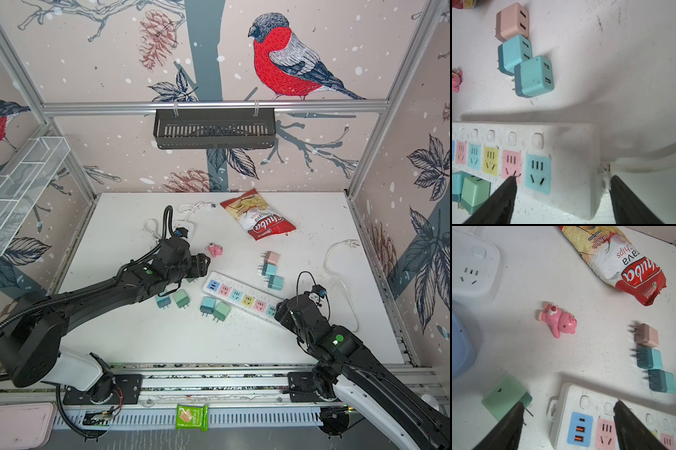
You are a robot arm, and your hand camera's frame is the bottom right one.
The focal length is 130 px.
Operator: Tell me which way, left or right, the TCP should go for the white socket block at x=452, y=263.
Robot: Left
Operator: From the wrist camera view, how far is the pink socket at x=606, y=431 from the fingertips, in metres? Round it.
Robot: Approx. 0.13 metres
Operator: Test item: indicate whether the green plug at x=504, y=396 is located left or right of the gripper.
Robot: Left
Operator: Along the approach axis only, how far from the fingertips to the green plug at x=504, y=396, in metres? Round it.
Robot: Approx. 0.04 metres
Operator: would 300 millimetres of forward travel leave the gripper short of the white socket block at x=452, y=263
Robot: No
